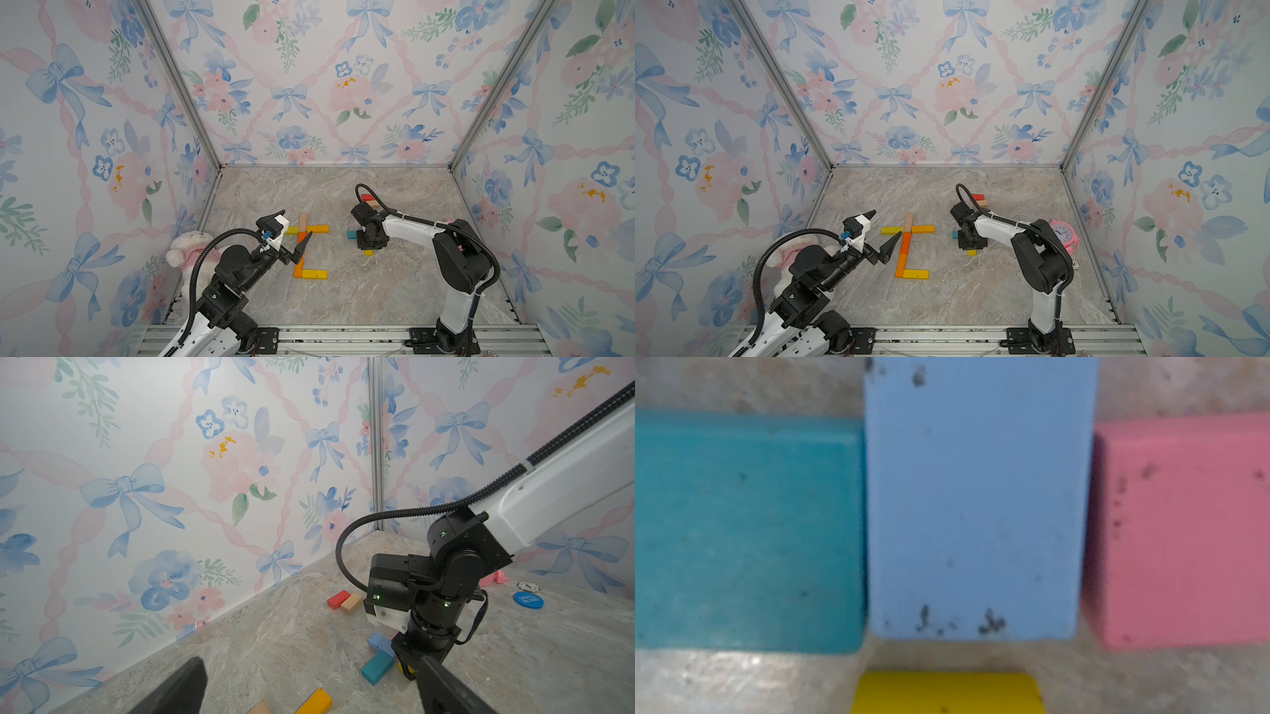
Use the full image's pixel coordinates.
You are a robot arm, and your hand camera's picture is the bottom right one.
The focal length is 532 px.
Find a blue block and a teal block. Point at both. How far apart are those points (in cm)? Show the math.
Blue block: pixel (985, 375), depth ≈ 6.7 cm
Teal block: pixel (637, 524), depth ≈ 7.0 cm
Difference across the image ≈ 4.9 cm
Depth difference = 7.0 - 6.7 = 0.3 cm
Distance = √(difference across the image² + depth difference²) = √(4.9² + 0.3²) = 4.9 cm
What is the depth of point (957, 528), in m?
0.071
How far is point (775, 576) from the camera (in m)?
0.072
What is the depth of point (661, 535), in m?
0.070
